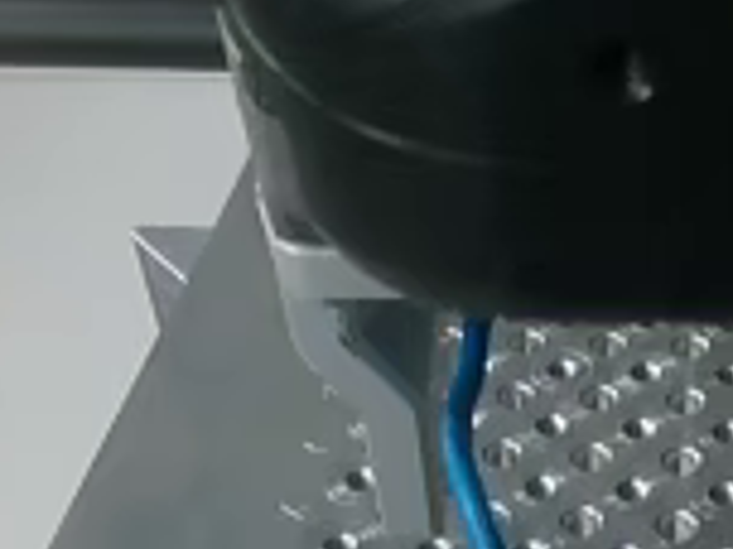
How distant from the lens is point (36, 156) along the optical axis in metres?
1.804

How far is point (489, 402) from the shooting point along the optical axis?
344mm

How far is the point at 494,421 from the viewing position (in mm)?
338

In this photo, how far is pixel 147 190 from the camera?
1.721m

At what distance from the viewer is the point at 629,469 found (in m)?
0.319

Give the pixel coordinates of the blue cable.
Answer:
[484,522]

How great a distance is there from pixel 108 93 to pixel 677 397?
5.358 ft

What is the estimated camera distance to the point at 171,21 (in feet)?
1.919

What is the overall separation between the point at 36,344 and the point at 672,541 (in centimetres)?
128.6

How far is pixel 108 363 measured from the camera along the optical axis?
4.878 feet

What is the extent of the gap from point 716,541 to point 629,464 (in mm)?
30

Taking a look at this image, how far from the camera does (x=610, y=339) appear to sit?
1.163ft

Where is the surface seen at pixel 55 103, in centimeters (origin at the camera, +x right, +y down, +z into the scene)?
(-37.2, -20.5, 189.6)

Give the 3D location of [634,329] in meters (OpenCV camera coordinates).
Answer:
(0.065, 0.013, 0.355)

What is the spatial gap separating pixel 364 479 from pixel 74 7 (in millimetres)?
322
